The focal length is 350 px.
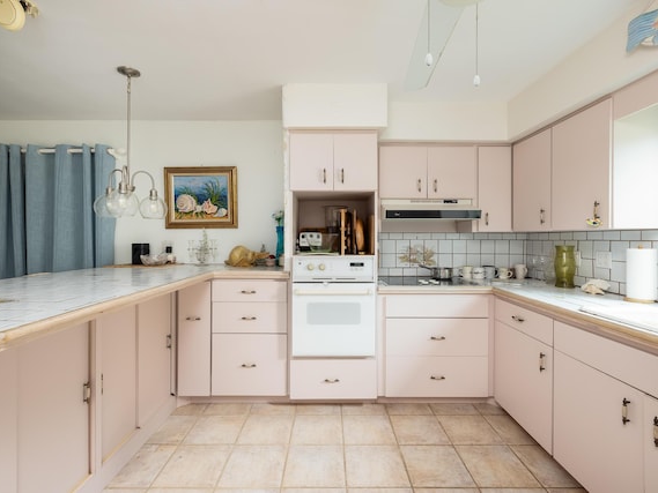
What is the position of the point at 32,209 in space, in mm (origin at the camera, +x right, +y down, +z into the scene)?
(-2582, -323, 3141)

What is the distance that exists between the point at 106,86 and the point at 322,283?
2.07 meters

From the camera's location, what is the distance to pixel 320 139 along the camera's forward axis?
2.52 meters

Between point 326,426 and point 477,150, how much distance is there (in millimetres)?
2380

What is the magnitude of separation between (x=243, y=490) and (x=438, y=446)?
111 cm

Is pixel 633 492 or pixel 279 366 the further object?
pixel 279 366

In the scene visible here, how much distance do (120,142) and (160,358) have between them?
2.07 m

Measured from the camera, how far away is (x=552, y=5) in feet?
5.14

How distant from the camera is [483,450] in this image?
77.1 inches

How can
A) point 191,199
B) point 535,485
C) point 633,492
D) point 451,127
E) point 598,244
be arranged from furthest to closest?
1. point 191,199
2. point 451,127
3. point 598,244
4. point 535,485
5. point 633,492

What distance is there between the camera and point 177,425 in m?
2.33

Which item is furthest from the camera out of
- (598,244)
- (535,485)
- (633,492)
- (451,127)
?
(451,127)

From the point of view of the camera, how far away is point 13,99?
2.79 metres

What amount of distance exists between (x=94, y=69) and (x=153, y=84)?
1.12 feet

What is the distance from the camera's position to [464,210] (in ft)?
8.69

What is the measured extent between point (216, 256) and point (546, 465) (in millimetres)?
2851

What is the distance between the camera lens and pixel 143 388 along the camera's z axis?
216 cm

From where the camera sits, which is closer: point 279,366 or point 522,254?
point 279,366

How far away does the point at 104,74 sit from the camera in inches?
92.7

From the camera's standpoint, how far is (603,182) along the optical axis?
72.2 inches

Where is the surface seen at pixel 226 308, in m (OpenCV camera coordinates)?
(-0.75, 0.46, 2.59)

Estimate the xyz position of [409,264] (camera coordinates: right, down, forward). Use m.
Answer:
(0.74, 0.17, 3.09)

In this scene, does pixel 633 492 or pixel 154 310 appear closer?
pixel 633 492
